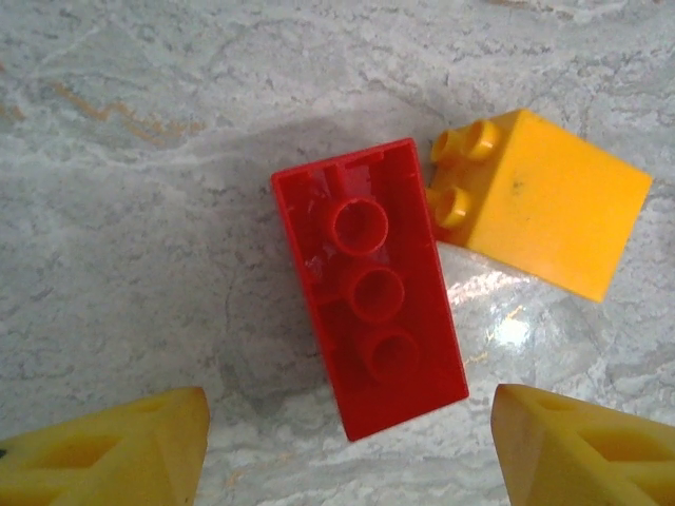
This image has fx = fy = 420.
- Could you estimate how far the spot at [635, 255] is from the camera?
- ~135 mm
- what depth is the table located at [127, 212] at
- ~100 mm
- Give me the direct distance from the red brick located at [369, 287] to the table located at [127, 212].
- ~62 mm
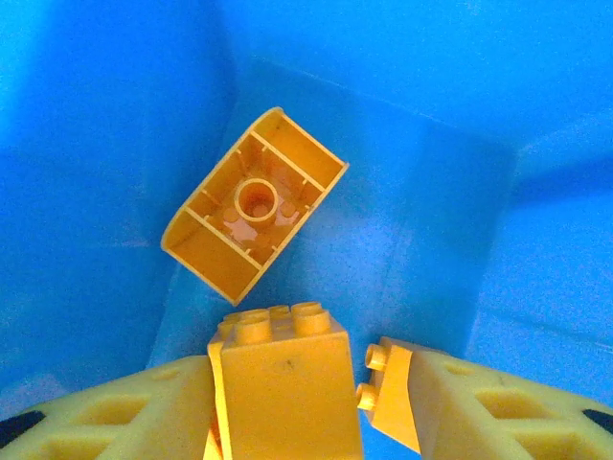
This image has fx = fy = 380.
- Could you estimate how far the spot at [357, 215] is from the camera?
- ~157 mm
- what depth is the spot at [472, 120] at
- ~153 mm
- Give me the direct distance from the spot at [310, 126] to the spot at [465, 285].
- ~94 mm
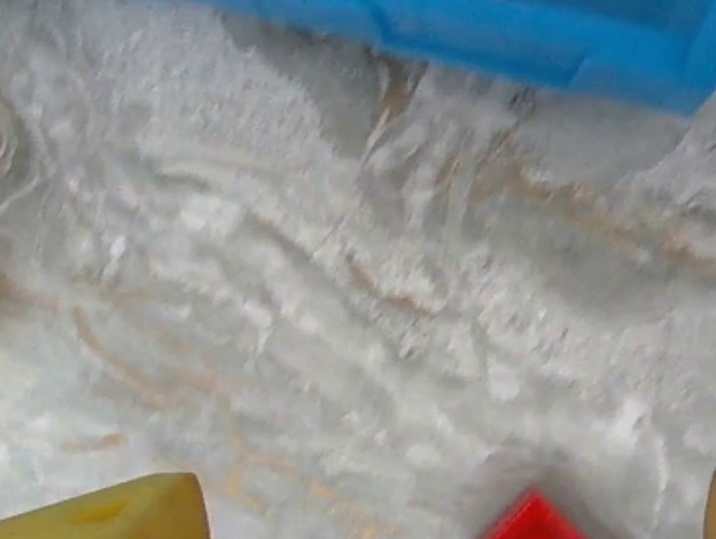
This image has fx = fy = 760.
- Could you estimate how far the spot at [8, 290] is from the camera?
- ~304 mm
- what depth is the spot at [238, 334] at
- ~289 mm
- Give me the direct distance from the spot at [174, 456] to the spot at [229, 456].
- ~20 mm
